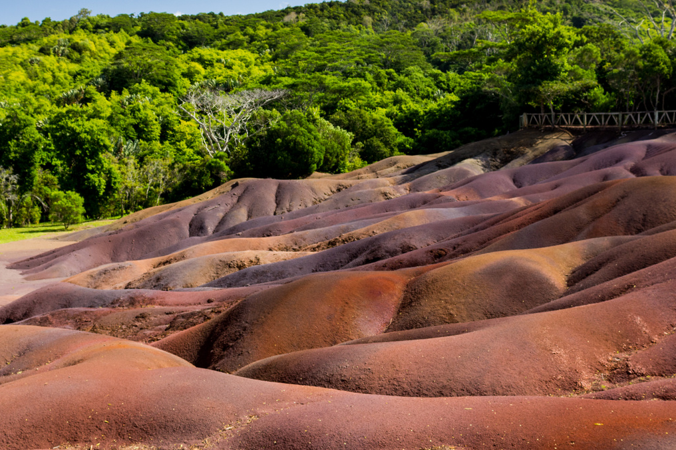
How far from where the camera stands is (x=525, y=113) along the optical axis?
6124 cm

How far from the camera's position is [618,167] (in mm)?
41173

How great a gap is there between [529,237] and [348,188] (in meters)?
29.0

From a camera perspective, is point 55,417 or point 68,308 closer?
point 55,417

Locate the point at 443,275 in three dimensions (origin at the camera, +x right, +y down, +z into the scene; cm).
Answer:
(351, 167, 2003)

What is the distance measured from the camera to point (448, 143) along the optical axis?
68.1 m

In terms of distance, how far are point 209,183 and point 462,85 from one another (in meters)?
38.3

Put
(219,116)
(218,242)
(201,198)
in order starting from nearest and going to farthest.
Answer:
1. (218,242)
2. (201,198)
3. (219,116)

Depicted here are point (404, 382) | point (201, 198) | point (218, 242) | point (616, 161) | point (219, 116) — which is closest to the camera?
point (404, 382)

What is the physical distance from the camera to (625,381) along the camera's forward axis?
12.7 metres

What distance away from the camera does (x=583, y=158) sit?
47.4m

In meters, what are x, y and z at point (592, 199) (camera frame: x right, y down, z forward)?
(11.01, -1.18, 26.09)

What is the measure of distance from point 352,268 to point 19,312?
1588 centimetres

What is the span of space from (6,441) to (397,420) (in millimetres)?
6983

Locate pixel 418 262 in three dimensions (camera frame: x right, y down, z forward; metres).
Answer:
(3.54, 1.62, 26.30)

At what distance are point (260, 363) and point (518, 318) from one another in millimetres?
6855

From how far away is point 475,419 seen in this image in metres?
10.2

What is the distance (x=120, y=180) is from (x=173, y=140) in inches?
488

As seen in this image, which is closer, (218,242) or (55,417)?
(55,417)

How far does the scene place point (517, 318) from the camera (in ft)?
50.4

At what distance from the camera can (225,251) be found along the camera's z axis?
3642 centimetres

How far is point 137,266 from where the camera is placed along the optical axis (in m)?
35.7

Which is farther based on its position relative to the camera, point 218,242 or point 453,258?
point 218,242
